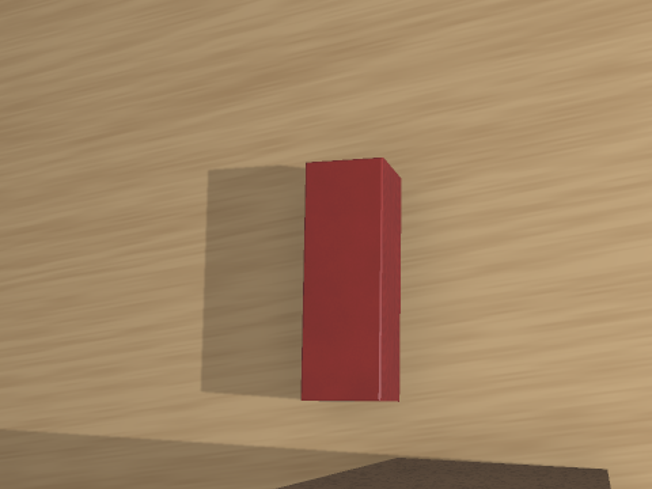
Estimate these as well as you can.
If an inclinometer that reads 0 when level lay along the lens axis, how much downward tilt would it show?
approx. 68°
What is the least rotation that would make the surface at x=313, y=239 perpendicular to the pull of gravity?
approx. 0°
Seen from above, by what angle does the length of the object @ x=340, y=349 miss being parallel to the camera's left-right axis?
approx. 89°
